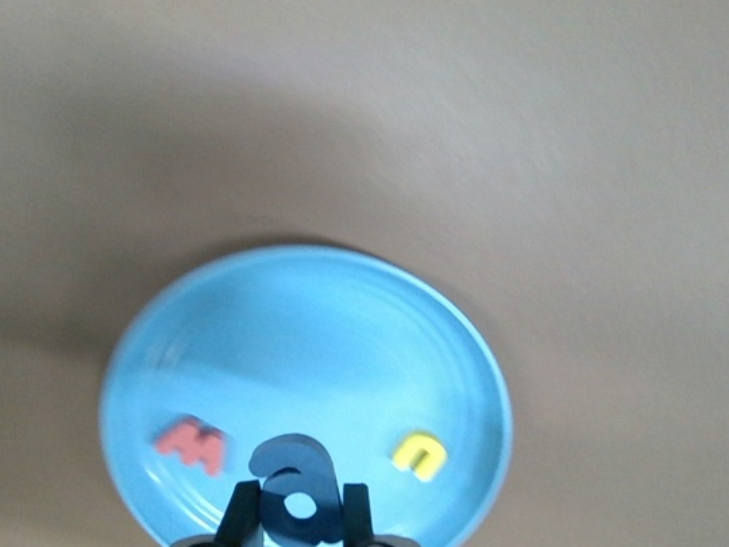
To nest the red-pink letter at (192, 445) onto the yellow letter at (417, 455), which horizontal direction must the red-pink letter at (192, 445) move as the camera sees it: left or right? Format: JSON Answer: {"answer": "right"}
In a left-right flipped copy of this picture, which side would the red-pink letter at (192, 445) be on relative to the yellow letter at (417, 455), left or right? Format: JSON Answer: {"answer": "right"}
